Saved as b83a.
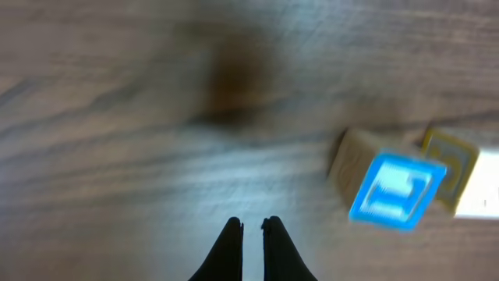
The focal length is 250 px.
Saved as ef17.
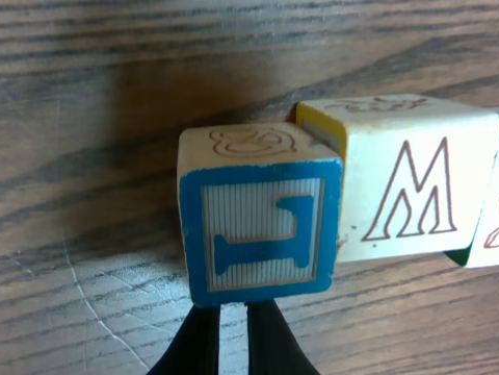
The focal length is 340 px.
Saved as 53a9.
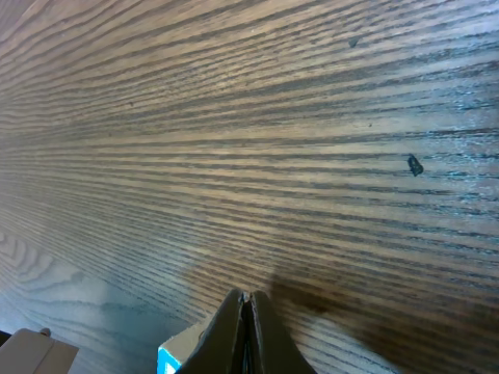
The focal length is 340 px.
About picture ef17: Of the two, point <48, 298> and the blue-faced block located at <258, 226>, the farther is point <48, 298>.
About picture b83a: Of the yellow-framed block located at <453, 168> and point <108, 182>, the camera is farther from point <108, 182>.
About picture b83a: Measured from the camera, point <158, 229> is 141 millimeters away.
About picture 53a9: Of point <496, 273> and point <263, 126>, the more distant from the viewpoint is point <263, 126>.
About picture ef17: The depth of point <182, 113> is 82 millimeters.
